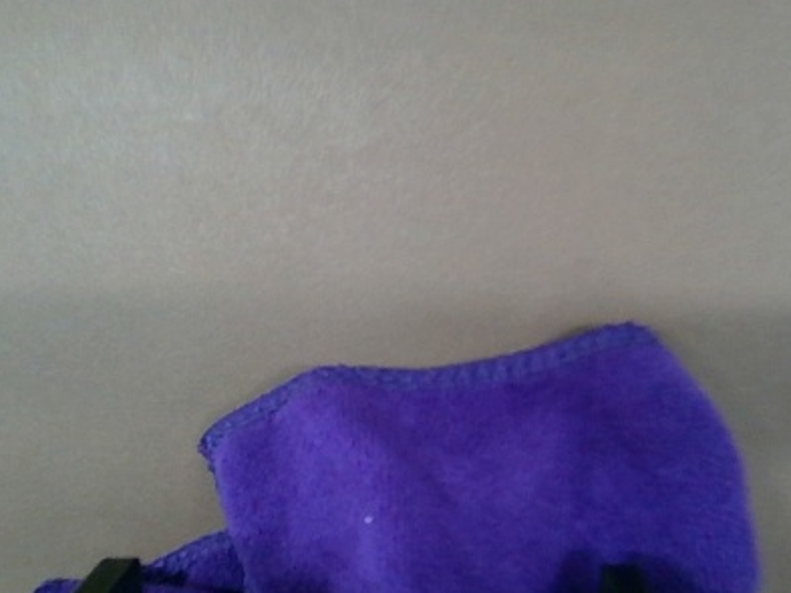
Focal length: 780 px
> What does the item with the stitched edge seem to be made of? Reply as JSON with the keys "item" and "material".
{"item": "cloth", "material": "soft, fuzzy fabric"}
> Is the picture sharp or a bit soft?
The picture is a bit soft and slightly blurry overall.
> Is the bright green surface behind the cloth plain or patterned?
It's plain, but beige, not green.
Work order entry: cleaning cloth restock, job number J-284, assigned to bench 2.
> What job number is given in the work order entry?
J-284
> For alignment with the fabric near (488, 505), how should the TCP move across and up or down in its own frame?
2.2 cm to the right; 2.0 cm up.
